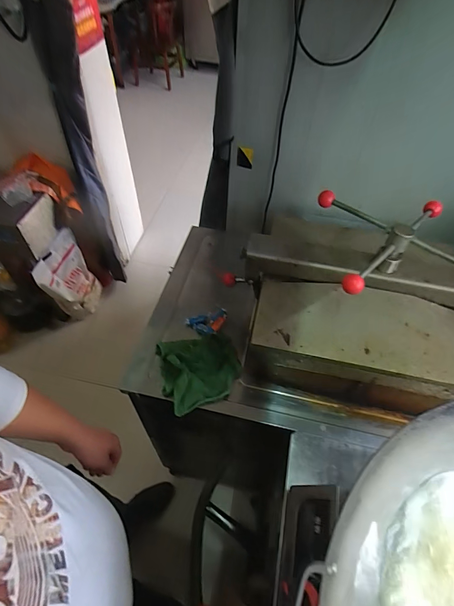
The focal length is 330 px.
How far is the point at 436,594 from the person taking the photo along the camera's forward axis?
0.343 meters

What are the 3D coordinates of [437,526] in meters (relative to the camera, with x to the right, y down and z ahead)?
(0.238, 0.252, 0.371)

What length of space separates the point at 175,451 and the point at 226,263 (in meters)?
0.663

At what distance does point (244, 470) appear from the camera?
1.191m

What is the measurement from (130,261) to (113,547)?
1.919 m

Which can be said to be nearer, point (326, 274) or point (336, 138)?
point (326, 274)

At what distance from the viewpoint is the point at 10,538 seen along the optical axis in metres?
0.254

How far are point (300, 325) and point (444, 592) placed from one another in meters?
0.392

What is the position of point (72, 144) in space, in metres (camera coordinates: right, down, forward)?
(-0.663, -0.677, 1.404)

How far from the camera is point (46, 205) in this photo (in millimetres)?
1446

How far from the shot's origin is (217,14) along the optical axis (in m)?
0.883

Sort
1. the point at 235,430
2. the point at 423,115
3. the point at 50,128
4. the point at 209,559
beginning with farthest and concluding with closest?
the point at 50,128 → the point at 209,559 → the point at 423,115 → the point at 235,430

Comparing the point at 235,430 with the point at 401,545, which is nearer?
the point at 401,545

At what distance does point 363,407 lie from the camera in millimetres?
709

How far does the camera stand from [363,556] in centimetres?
34.0

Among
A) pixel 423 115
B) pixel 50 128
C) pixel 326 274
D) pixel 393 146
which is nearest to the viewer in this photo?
pixel 326 274

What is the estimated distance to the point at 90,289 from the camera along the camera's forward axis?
5.835ft

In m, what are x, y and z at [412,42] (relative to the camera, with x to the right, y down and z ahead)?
(0.380, -0.534, 0.673)

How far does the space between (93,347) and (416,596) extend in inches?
66.52

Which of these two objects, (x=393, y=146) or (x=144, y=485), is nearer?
(x=393, y=146)

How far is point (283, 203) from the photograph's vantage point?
1357mm

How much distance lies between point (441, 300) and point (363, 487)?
471 mm

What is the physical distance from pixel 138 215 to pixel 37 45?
147.8 centimetres
